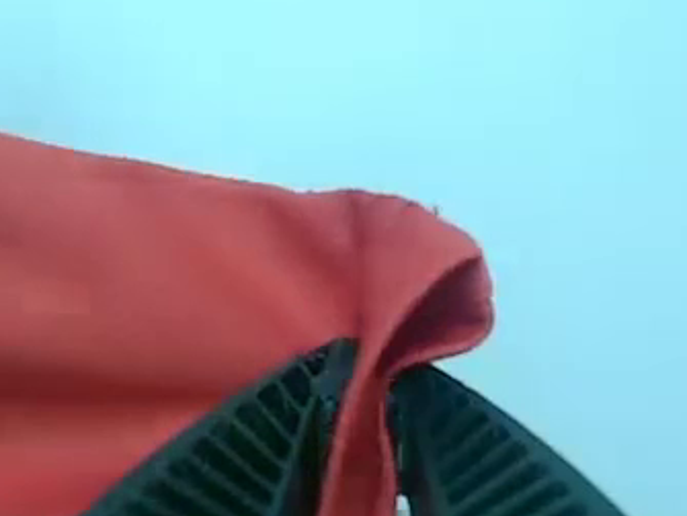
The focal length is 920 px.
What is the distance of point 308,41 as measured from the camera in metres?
0.44

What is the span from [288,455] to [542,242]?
32.5 cm

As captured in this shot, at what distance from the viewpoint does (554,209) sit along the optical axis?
0.42 meters

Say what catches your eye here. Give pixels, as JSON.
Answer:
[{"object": "red shirt", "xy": [31, 318]}]

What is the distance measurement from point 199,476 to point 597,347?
33.9 centimetres

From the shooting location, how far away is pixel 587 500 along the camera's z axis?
99mm

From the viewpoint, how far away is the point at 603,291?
0.42 metres

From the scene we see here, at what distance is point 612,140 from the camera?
1.383 feet

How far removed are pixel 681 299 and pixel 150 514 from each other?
14.27 inches

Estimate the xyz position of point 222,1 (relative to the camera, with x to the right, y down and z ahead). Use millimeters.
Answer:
(-57, -122, 442)

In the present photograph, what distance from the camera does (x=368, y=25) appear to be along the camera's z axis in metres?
0.44

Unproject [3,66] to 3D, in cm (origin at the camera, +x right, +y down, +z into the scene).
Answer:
(-15.5, -8.9, 44.1)

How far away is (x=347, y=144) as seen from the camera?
431 mm

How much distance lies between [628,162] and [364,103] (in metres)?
0.13

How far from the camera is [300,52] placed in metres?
0.44
